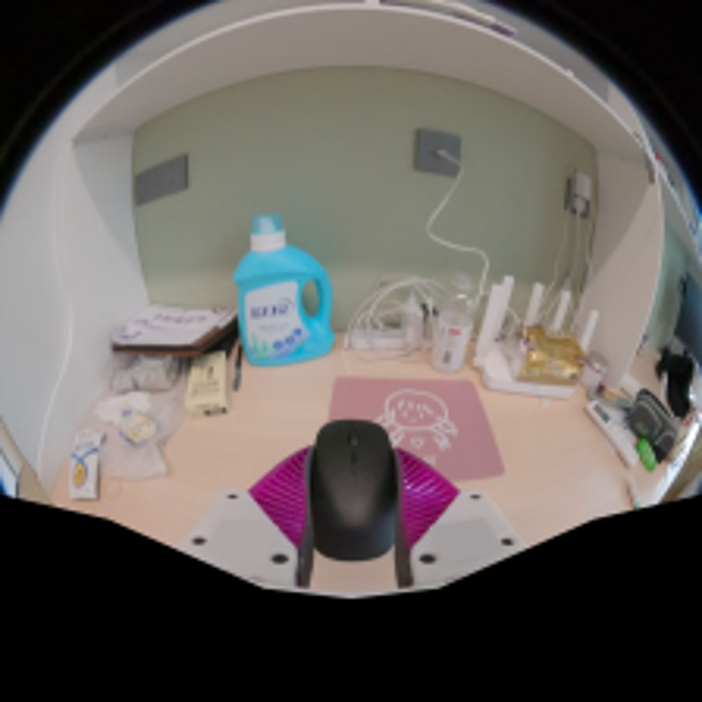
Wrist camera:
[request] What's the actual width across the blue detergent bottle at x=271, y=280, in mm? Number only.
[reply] 167
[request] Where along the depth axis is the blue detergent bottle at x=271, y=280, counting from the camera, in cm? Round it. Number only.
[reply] 43
